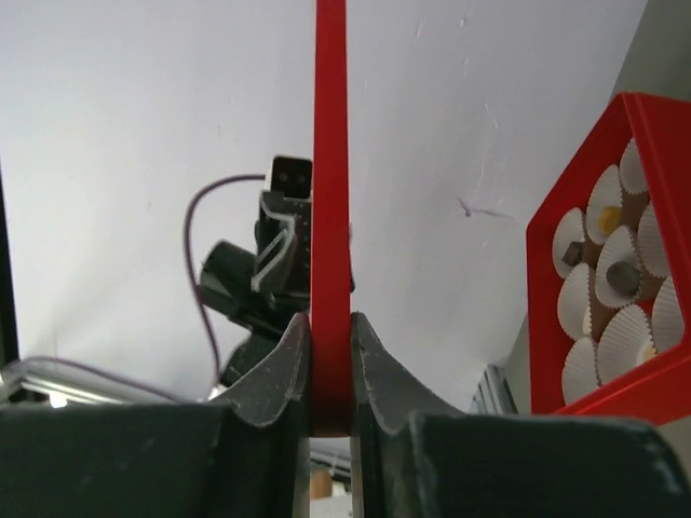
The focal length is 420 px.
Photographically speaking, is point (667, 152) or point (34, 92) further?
point (34, 92)

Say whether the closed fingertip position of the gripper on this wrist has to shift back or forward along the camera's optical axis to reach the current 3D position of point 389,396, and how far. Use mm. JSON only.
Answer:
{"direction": "back", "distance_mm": 71}

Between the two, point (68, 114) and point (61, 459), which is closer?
point (61, 459)

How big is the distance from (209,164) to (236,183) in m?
0.054

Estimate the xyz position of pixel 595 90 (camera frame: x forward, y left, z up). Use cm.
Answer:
(57.4, -34.3, 23.7)

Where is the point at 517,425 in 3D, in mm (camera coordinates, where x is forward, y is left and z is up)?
(33, -14, -13)

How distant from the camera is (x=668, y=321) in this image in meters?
0.304

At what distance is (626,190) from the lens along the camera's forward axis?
37.2cm

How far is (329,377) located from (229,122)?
62.8 cm

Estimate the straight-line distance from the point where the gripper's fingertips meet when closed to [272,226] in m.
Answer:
0.233

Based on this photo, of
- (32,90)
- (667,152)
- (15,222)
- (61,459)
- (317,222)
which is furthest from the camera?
(15,222)

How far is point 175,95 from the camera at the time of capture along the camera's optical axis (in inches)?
25.91

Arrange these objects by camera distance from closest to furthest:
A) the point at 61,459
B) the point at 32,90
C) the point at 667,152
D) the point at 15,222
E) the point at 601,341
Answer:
the point at 61,459
the point at 667,152
the point at 601,341
the point at 32,90
the point at 15,222

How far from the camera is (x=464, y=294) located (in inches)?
28.07

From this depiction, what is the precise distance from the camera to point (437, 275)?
709mm

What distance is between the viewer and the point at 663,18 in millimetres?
439

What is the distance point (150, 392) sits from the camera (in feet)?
2.929

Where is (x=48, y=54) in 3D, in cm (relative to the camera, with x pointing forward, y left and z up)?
(66.6, 47.4, 33.2)

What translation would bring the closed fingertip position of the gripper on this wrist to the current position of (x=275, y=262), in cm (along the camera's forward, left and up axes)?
(17.4, 4.9, 2.0)

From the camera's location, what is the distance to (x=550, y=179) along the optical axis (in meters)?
0.626

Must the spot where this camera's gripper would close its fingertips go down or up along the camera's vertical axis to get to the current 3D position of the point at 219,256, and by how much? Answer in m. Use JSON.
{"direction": "up", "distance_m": 0.027}

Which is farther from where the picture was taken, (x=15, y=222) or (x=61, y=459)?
(x=15, y=222)

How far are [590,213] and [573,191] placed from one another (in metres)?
0.033

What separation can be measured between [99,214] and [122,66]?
0.261 m

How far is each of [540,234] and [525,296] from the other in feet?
0.705

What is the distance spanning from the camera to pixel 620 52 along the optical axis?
0.553 meters
